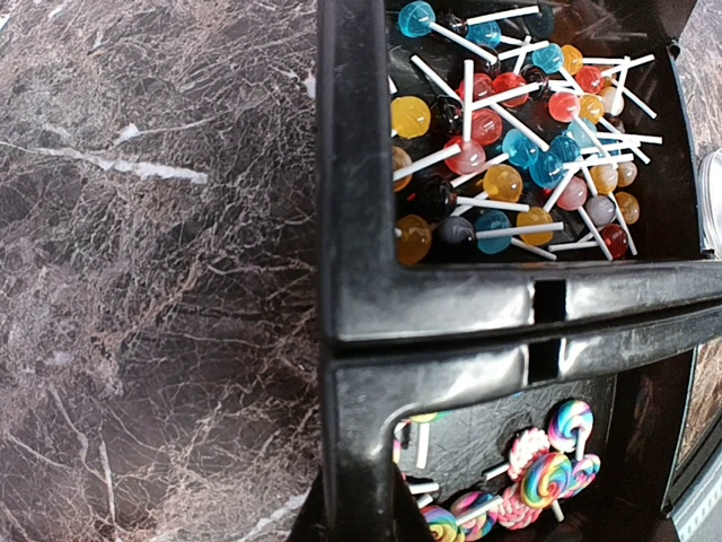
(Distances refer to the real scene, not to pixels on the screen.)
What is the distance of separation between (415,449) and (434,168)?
0.10m

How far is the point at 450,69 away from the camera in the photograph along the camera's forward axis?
13.2 centimetres

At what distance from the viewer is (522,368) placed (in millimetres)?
55

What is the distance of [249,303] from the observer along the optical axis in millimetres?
144

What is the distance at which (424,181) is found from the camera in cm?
12.4

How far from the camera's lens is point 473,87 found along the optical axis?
4.98 inches

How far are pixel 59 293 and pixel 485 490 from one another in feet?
0.65

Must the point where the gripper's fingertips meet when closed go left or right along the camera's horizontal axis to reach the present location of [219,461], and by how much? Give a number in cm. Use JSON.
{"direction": "left", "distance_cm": 5.7}

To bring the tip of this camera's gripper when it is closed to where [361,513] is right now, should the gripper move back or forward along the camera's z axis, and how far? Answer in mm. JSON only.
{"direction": "back", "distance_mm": 42}

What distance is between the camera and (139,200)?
0.446 ft

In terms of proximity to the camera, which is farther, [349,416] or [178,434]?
[178,434]

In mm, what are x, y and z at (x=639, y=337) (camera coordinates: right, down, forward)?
(57, 13, 61)

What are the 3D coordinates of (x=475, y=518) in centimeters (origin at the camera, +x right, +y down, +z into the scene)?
(5.2, 10.2, 13.3)

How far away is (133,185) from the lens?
0.14 m

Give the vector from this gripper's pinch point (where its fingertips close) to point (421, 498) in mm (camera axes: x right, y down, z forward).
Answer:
(25, 33, 38)

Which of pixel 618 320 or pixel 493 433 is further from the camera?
pixel 493 433

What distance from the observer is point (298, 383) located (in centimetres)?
14.8

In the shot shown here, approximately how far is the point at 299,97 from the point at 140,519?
201 mm

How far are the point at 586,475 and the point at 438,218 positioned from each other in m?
0.14

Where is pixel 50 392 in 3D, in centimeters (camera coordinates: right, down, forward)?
(-13.2, 5.3, 12.9)

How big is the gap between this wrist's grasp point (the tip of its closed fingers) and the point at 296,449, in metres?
0.06

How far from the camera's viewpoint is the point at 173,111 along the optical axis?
0.450ft

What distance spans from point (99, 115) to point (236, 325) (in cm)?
10.8

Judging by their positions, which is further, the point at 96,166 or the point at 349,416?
the point at 96,166

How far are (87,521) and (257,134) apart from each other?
198 mm
